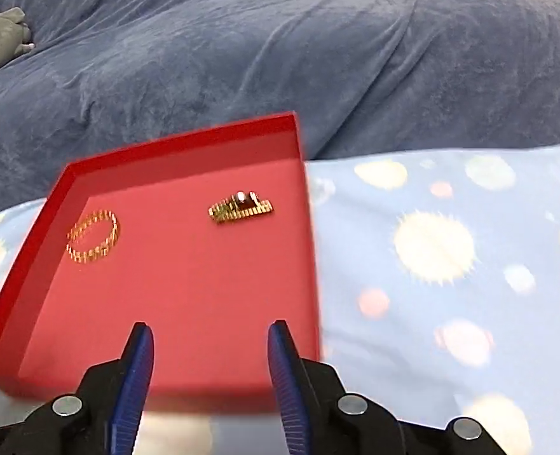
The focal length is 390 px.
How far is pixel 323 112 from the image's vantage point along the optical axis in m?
0.725

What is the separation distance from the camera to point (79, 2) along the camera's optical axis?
3.227 feet

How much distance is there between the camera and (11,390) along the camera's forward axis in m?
0.211

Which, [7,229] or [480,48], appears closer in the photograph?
[7,229]

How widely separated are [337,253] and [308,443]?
0.726ft

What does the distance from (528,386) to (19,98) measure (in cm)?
104.3

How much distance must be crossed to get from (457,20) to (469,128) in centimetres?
21.6

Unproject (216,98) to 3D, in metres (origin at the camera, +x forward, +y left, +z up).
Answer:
(0.728, 0.118, 0.252)

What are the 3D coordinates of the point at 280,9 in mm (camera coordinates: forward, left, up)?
(707, -17, 440)

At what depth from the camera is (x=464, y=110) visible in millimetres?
693

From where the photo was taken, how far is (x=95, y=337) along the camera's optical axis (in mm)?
264

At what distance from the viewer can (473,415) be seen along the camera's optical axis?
0.185 metres

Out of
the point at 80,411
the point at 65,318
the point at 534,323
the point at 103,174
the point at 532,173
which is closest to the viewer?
the point at 80,411

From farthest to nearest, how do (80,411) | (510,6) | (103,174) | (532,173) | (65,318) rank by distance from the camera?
(510,6) → (103,174) → (532,173) → (65,318) → (80,411)

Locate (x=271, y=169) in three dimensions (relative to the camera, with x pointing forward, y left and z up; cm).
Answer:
(36.0, 0.7, 5.3)

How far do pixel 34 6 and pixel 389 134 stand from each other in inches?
50.47

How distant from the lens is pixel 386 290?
0.258m

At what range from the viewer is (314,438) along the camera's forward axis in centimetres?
7.0

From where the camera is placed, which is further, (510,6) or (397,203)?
(510,6)

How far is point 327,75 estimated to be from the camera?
0.693 metres

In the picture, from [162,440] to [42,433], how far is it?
173 millimetres

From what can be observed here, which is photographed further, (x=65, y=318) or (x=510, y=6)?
(x=510, y=6)

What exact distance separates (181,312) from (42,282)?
0.465 feet
